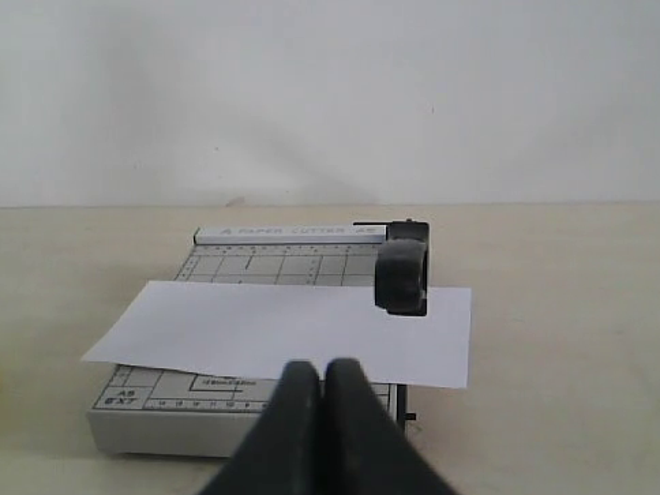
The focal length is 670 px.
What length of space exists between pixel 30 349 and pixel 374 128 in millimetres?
371

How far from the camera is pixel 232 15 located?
636 millimetres

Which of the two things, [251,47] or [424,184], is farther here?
[424,184]

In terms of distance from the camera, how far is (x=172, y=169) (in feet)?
2.39

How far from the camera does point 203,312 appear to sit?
1.557ft

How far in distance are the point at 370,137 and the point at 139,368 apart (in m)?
0.35

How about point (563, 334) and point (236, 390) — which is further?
point (563, 334)

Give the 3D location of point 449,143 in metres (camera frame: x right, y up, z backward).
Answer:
(0.119, 0.104, -0.669)

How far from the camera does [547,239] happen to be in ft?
2.02

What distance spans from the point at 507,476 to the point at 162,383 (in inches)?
8.13

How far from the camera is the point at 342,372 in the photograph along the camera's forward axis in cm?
11.0

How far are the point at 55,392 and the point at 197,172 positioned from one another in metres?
0.31

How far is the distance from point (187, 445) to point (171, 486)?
2.3 cm

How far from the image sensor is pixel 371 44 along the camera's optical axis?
0.63 m

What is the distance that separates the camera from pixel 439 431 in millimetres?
411

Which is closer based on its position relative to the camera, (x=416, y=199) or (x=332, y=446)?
(x=332, y=446)

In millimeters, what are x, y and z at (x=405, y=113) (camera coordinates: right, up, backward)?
(75, 132, -660)

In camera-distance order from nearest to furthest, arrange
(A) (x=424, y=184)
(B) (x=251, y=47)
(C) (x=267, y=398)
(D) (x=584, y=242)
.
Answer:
(C) (x=267, y=398) < (D) (x=584, y=242) < (B) (x=251, y=47) < (A) (x=424, y=184)

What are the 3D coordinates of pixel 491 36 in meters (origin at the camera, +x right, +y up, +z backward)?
(0.148, 0.193, -0.612)

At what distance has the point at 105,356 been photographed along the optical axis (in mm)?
438

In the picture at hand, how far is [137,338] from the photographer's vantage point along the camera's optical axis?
0.45 m

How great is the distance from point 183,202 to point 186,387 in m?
0.38

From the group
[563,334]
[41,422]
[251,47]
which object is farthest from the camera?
[251,47]
